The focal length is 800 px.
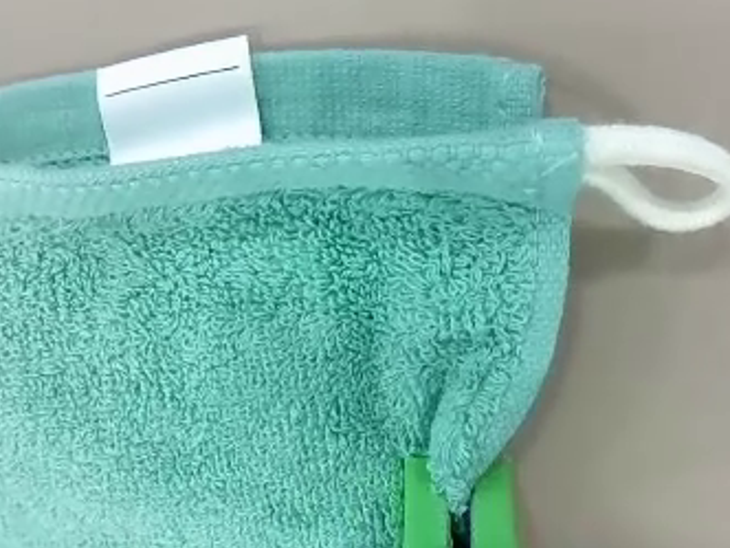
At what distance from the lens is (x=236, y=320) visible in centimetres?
14.1

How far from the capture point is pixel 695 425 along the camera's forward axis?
148mm

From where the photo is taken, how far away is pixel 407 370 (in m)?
0.138

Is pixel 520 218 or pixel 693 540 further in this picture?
pixel 693 540

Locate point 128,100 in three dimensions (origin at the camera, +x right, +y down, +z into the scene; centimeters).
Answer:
(-4.4, -3.2, 14.2)

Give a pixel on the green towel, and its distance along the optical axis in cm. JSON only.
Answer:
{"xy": [128, 342], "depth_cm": 14.5}

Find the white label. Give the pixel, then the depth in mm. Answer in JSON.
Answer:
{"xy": [179, 100], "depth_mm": 140}

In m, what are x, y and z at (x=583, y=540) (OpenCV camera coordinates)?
(0.045, 0.056, 0.156)

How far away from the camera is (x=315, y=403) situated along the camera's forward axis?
0.143 meters

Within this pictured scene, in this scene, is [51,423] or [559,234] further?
[51,423]

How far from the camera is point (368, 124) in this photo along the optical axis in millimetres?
134

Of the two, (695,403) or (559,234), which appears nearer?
(559,234)

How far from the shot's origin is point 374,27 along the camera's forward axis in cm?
14.0

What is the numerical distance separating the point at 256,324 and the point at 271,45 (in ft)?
0.167

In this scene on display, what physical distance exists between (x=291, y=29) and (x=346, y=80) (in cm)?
1.6

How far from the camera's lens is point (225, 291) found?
14.1 centimetres

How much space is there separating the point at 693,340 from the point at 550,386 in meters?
0.029

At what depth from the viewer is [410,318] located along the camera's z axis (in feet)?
0.445

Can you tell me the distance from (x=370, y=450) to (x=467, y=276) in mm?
38
